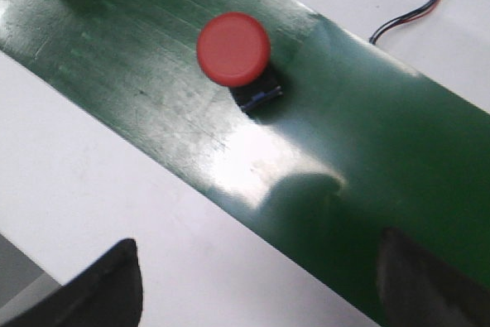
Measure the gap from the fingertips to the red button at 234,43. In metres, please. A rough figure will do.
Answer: 0.11
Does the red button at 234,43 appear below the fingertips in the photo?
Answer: no
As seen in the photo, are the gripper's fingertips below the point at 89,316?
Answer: no
